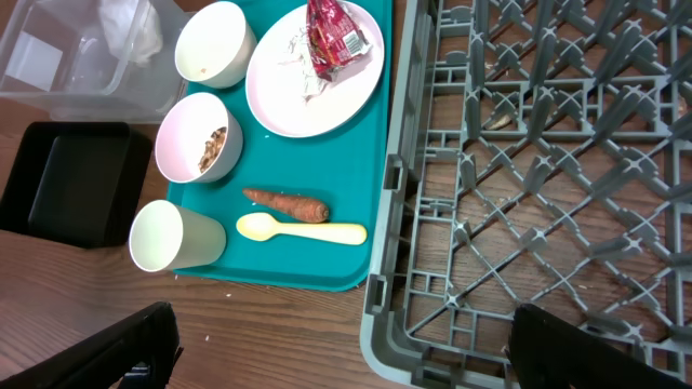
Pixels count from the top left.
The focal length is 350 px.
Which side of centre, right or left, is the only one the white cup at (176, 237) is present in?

left

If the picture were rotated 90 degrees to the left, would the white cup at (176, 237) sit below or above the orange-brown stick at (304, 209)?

below

